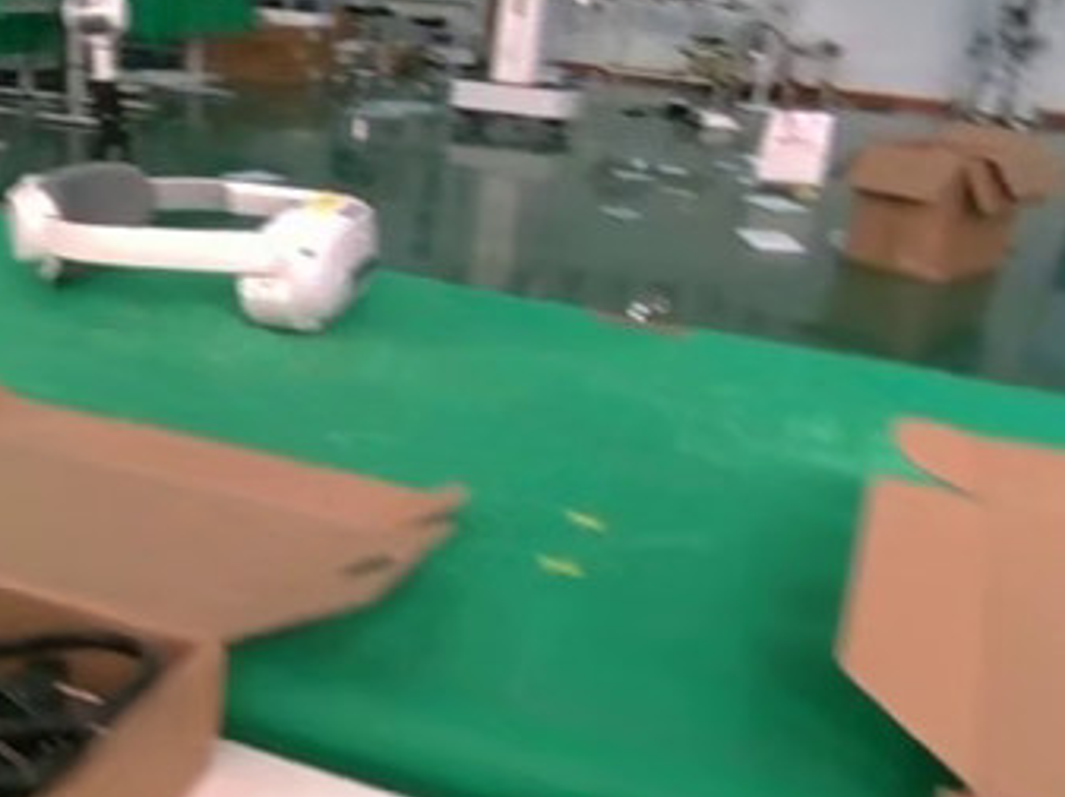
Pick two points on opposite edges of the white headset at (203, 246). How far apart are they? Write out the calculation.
Real size ≈ 24.4 cm
Edge pixels: (11, 219), (367, 270)
Apparent size = √((367 - 11)² + (270 - 219)²) = 360 px
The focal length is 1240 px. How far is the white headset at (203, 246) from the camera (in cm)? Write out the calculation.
Depth = focal length · real size / apparent size = 1240 · 24.4 / 360 = 84.0 cm
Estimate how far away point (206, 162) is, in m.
4.804
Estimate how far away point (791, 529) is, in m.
0.605
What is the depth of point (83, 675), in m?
0.425
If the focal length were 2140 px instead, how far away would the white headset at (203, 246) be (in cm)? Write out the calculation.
Depth = focal length · real size / apparent size = 2140 · 24.4 / 360 = 145.0 cm
